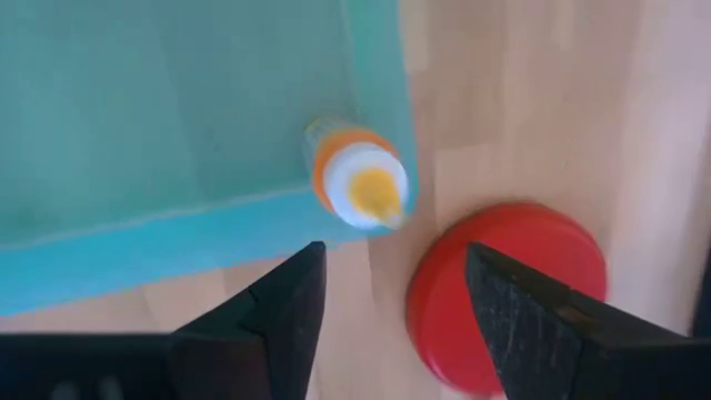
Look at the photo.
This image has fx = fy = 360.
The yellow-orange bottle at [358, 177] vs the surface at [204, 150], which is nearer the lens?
the yellow-orange bottle at [358, 177]
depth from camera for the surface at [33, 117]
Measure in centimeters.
17.5cm
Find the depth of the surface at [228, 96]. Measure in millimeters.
190mm
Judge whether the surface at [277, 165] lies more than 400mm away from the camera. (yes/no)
no
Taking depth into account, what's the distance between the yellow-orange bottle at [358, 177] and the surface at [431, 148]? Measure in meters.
0.117m
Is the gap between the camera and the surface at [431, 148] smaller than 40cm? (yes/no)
yes
